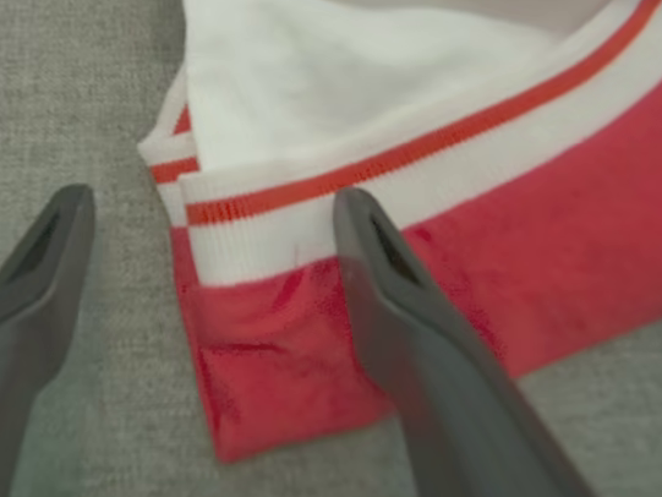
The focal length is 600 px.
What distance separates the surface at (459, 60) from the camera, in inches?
Close to 4.6 inches.

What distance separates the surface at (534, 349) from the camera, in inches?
Close to 4.5 inches.

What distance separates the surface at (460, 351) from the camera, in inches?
Close to 3.1 inches.

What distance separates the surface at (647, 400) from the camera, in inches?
Close to 4.5 inches.

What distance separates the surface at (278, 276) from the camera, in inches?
Close to 4.1 inches.

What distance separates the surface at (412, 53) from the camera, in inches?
Close to 4.4 inches.

